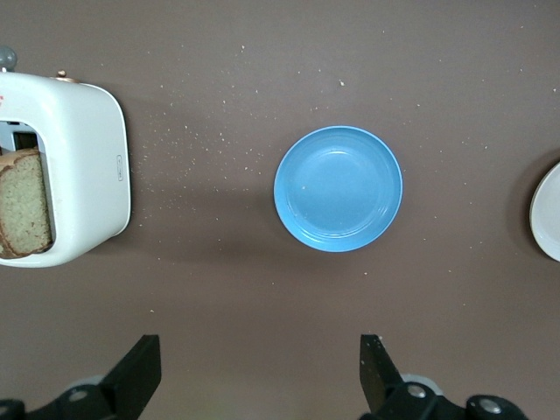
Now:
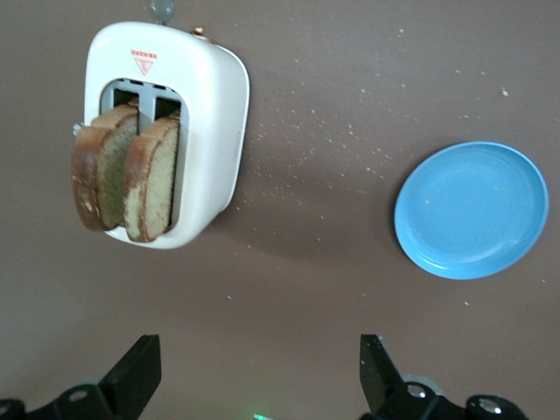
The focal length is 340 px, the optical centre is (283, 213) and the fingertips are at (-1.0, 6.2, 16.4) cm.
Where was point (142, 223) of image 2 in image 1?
[1, 238]
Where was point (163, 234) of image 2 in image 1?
[41, 251]
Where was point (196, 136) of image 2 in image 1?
[54, 159]
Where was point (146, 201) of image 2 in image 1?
[3, 219]
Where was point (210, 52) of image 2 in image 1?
[55, 87]
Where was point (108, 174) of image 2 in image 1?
out of view
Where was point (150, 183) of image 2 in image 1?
[6, 203]
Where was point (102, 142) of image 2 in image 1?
out of view
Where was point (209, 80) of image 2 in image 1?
[56, 110]
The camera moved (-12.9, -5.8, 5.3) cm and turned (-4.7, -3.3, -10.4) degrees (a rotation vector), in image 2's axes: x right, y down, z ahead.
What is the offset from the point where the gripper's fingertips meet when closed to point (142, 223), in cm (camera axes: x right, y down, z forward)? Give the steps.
Match in image 1: (1, 238)
Lens distortion: small
Corrected for the turn = (1, 238) rotated by (4.7, 3.3, 10.4) degrees = (34, 162)
Disparity in x = 34 − 142 = -108 px
Pixels from centre = 34 − 283 = -249 px
Depth = (focal length × move right − pixels from centre × move ahead) ÷ disparity = (340 × (-12.9) − (-249) × 5.3) ÷ (-108) = (-4386 − (-1319.7)) ÷ (-108) = -3066.3 ÷ (-108) = 28.4 cm
Right of the camera = (x − centre x) × depth ÷ focal length = (142 − 283) × 28.4 ÷ 340 = -11.8 cm
Down from the camera = (y − centre y) × depth ÷ focal length = (223 − 213) × 28.4 ÷ 340 = 0.8 cm
Offset = (right, down, depth) − fingertips = (-11.8, 0.8, 28.4) − (-1.0, 6.2, 16.4) = (-10.8, -5.4, 12.0) cm
Between the fingers? no
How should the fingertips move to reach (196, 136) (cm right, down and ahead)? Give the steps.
Match in image 1: (54, 159)
Lens distortion: small
Corrected for the turn = (54, 159) rotated by (4.7, 3.3, 10.4) degrees = (93, 94)
Disparity in x = 93 − 196 = -103 px
Pixels from centre = 93 − 283 = -190 px
Depth = (focal length × move right − pixels from centre × move ahead) ÷ disparity = (340 × (-12.9) − (-190) × 5.3) ÷ (-103) = (-4386 − (-1007)) ÷ (-103) = -3379 ÷ (-103) = 32.8 cm
Right of the camera = (x − centre x) × depth ÷ focal length = (196 − 283) × 32.8 ÷ 340 = -8.4 cm
Down from the camera = (y − centre y) × depth ÷ focal length = (136 − 213) × 32.8 ÷ 340 = -7.4 cm
Offset = (right, down, depth) − fingertips = (-8.4, -7.4, 32.8) − (-1.0, 6.2, 16.4) = (-7.4, -13.6, 16.4) cm
Between the fingers? no
